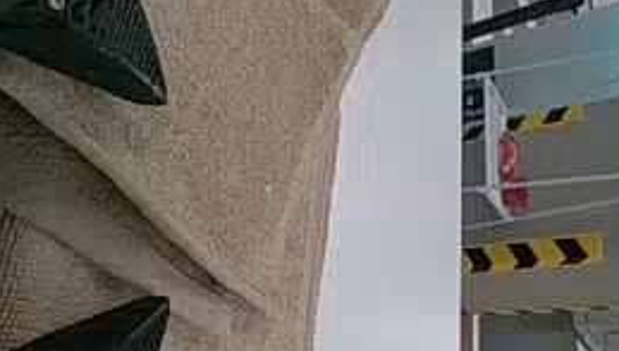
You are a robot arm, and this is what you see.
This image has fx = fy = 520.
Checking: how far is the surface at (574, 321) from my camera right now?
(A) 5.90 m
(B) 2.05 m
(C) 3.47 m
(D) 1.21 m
A
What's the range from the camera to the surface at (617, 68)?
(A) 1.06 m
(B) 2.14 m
B
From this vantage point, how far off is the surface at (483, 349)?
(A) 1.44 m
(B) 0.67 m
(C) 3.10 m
C
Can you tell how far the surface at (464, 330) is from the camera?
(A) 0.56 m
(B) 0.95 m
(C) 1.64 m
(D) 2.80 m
D
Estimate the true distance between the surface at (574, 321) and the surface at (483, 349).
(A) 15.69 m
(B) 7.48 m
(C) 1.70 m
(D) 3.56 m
D
